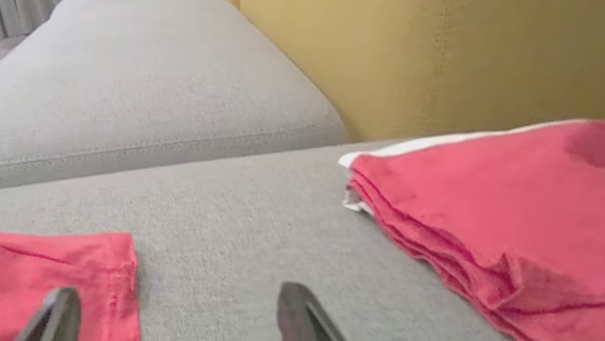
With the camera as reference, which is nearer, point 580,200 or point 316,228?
point 580,200

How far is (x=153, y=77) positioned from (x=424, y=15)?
317 mm

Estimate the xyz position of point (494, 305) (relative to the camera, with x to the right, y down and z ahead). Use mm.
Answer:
(77, 56, 220)

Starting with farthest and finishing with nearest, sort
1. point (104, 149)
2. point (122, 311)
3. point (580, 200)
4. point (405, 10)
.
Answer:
point (405, 10) > point (104, 149) > point (580, 200) > point (122, 311)

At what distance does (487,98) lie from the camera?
1.899 feet

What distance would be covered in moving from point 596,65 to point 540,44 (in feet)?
0.229

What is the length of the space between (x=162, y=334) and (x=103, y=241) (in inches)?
2.43

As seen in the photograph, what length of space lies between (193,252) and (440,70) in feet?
1.288

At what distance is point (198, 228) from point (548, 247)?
0.547ft

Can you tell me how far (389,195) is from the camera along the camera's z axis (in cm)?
29.1

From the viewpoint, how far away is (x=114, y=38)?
873 millimetres

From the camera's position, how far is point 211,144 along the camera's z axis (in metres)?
0.545

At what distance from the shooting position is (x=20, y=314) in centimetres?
16.2

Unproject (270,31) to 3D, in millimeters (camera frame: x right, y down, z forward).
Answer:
(-73, -290, 1126)

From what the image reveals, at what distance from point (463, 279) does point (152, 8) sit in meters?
1.096

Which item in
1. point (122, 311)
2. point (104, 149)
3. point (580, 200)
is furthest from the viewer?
point (104, 149)

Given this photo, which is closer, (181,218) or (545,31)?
(181,218)

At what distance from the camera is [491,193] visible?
274 mm

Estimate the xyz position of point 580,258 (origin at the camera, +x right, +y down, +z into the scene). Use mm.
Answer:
(113, 38, 233)

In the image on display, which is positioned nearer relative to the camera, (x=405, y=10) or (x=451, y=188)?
(x=451, y=188)

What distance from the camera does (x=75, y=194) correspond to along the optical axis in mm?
330

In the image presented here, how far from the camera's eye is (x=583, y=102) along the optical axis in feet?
1.989

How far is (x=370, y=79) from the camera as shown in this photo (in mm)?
660
